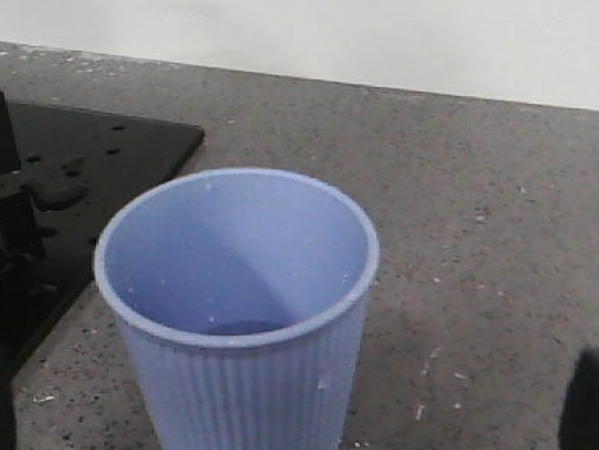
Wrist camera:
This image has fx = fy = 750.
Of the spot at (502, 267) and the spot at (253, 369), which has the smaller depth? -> the spot at (253, 369)
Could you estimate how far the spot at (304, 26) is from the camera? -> 21 in
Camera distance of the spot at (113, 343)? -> 13 in
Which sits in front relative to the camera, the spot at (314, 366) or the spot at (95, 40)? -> the spot at (314, 366)
